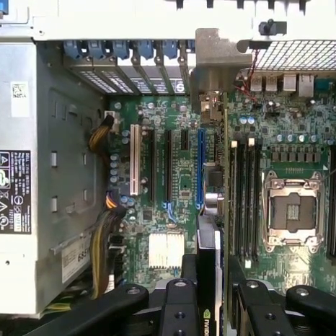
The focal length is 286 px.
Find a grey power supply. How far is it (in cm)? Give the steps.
Location: (24, 181)
Edge pixels: (31, 43), (31, 313)
Size in the image = 313 - 43 = 270 px
Real size ~ 20.7 cm
Distance from the camera = focal length * real size / size in the image = 286 * 20.7 / 270 = 21.9 cm
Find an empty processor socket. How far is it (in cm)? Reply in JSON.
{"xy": [295, 211], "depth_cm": 35.2}
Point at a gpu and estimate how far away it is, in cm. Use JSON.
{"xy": [209, 246], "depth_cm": 13.7}
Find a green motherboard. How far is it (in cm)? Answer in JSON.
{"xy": [276, 144], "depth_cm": 34.9}
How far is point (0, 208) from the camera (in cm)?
21.7
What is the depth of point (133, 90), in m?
0.33
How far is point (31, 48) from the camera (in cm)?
20.8
